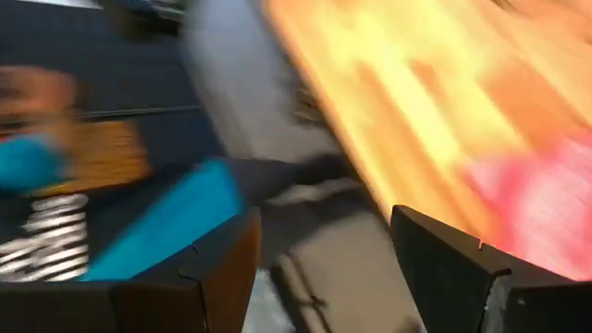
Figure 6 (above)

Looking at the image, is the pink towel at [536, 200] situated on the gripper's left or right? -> right
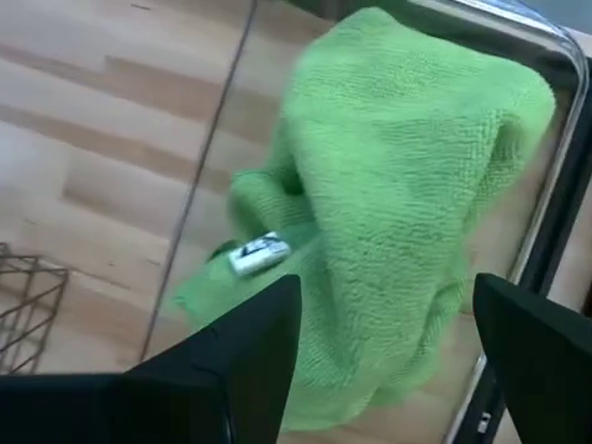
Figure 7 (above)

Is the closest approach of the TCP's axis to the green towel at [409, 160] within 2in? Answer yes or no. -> yes
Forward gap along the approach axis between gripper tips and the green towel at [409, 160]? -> approximately 2.4in
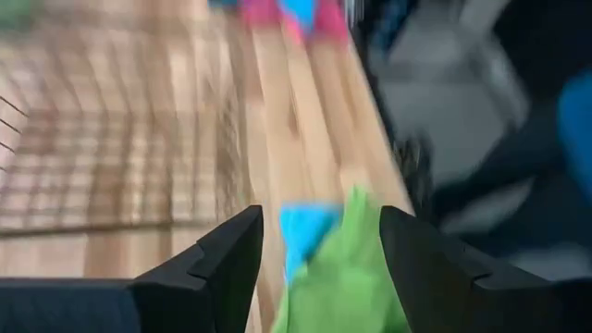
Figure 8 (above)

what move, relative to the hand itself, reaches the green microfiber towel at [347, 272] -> right by 1.7in, then down by 6.6in, then forward by 7.0in
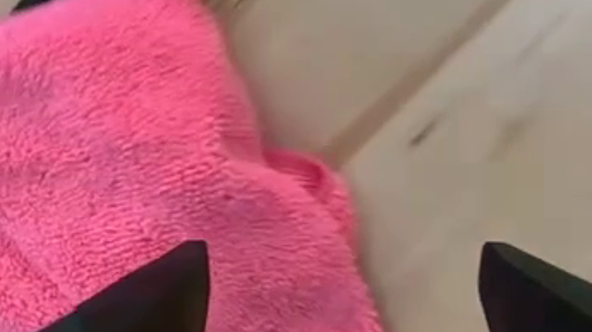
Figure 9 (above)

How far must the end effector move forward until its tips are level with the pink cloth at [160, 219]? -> approximately 2.3in
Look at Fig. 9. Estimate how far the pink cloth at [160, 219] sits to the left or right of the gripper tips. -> left by 2.1in
